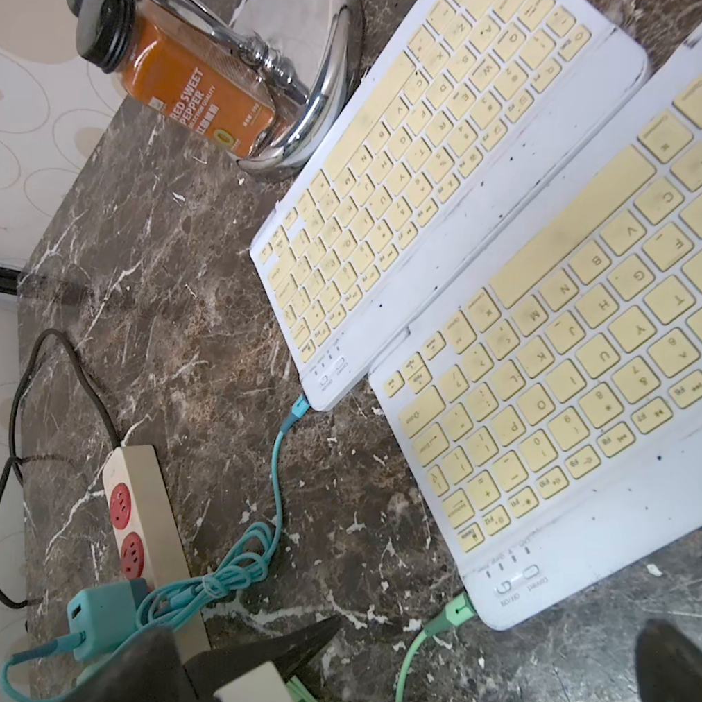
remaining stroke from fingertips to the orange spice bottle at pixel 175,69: 25 centimeters
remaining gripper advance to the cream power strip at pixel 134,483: 26 centimeters
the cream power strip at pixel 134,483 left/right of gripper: Left
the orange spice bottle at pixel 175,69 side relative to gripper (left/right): Left
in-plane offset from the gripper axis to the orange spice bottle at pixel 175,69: Left: 14 centimeters; up: 12 centimeters
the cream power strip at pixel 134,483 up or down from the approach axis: Down
